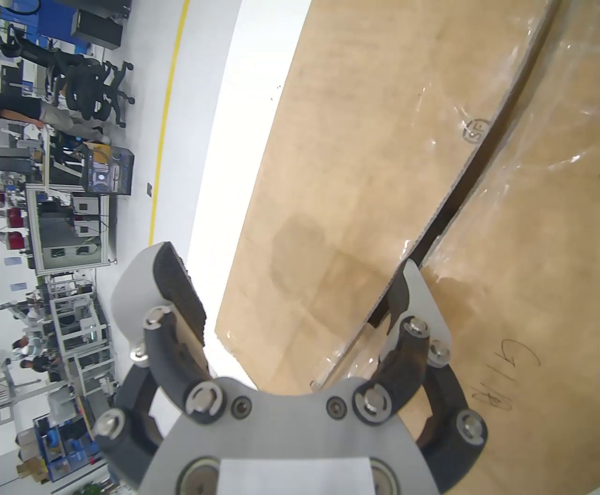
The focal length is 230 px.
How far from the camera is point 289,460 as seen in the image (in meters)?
0.049

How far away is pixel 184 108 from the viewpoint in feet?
5.234

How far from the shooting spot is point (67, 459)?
2.782 m

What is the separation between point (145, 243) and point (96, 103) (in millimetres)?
1554

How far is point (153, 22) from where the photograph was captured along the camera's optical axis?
1.739 meters

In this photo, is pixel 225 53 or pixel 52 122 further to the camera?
pixel 52 122

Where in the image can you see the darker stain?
(300, 240)

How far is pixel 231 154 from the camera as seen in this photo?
0.427 metres

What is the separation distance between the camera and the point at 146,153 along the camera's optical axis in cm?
205.7

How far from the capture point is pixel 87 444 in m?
2.967

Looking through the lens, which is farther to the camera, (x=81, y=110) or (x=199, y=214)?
(x=81, y=110)

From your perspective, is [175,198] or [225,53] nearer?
[225,53]

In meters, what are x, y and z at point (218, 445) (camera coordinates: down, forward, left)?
(0.047, 0.052, 0.018)

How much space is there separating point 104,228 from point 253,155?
3327 millimetres

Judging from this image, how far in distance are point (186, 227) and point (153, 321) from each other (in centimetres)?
188.9

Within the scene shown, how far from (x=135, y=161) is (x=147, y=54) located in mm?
974

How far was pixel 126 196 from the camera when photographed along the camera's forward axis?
2510 millimetres

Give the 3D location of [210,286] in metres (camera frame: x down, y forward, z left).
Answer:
(0.088, 0.536, 0.197)
